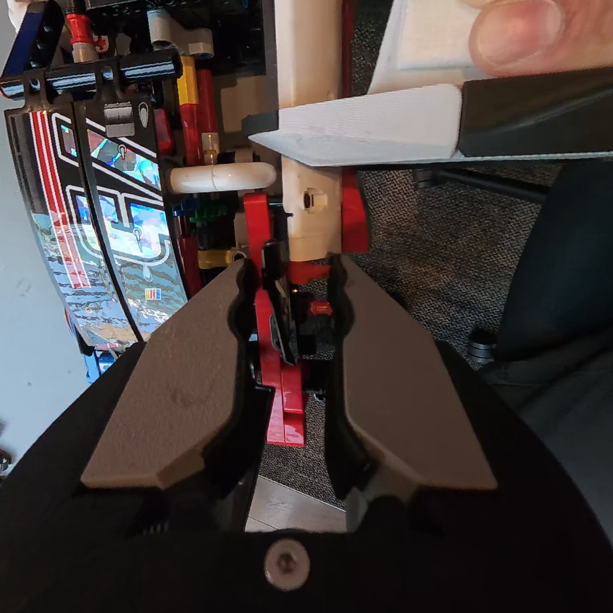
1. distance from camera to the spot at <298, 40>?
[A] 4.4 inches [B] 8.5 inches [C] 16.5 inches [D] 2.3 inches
A
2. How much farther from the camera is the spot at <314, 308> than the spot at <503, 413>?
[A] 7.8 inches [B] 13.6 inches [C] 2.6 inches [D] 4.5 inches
C
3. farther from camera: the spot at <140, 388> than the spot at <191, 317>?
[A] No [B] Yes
A
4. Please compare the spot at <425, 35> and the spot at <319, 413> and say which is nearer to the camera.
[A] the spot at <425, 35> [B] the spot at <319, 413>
A
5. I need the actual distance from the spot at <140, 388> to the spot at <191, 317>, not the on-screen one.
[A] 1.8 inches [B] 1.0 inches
B
